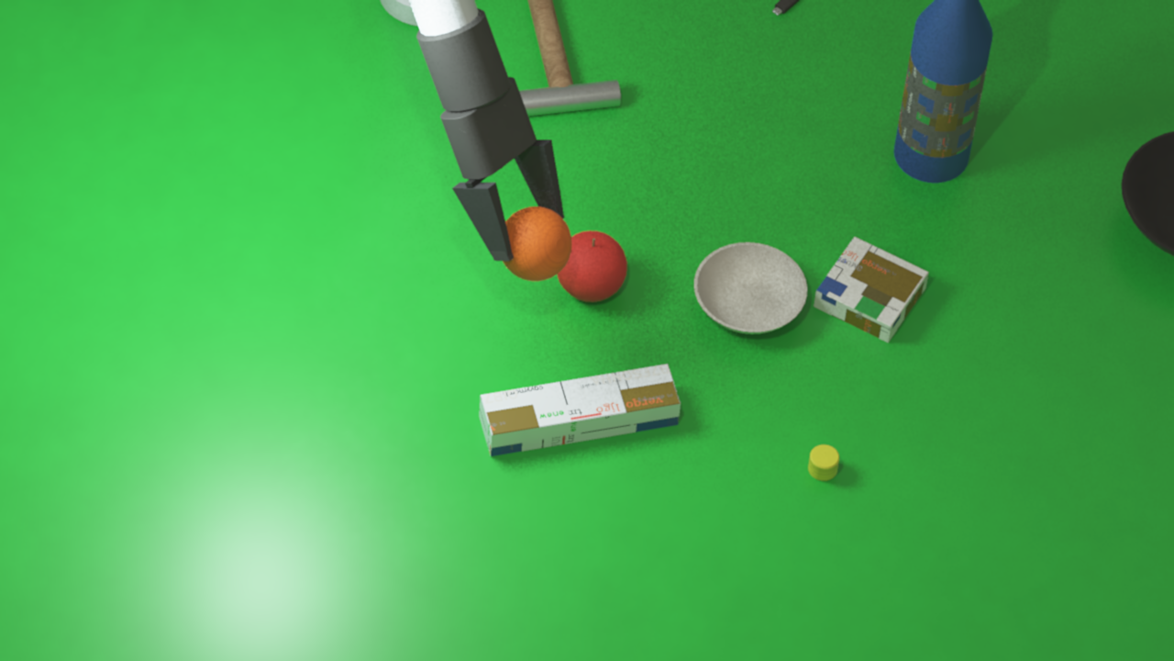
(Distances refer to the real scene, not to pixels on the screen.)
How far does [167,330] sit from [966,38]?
0.819 meters

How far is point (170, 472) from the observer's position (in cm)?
406.0

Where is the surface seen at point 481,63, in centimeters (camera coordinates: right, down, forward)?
(-9.6, -24.4, 395.6)

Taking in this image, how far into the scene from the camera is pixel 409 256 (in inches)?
166.57

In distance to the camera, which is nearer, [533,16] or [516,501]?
[516,501]

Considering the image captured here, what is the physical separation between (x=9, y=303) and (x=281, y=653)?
0.480 meters

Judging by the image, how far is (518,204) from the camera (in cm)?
427.8

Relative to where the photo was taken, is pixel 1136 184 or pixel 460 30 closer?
pixel 460 30

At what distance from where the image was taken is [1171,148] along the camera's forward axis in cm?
432.6

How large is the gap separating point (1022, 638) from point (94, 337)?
3.056 ft

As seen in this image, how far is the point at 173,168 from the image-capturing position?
14.049ft

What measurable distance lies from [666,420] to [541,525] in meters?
0.167

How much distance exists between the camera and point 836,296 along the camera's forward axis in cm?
419.5

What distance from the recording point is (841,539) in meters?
4.054

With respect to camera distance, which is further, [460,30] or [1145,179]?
[1145,179]

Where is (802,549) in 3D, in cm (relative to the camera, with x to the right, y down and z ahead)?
(20.1, 20.5, 404.5)

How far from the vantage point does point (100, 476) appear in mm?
4053
